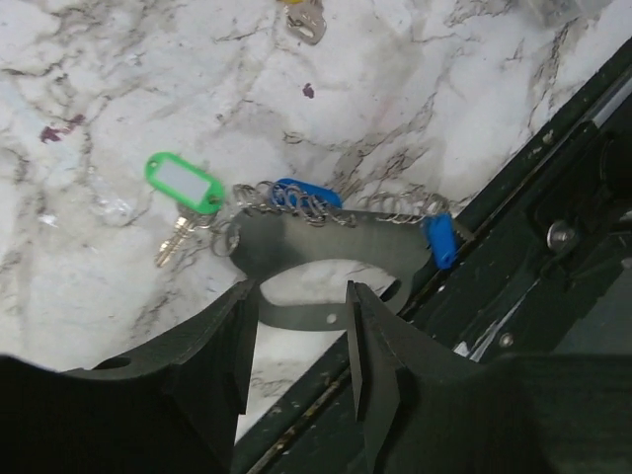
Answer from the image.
The green key at (172, 175) on the left side of the tool?
Yes.
Is the blue-tagged key at (437, 226) positioned to the left or right of the gripper in this frame?
Right.
What is the remaining forward travel for the fingers to reach the green key at (172, 175)?
9.6 centimeters.
How far must you still advance to be level with the blue-tagged key at (437, 226)?
11.0 centimeters.
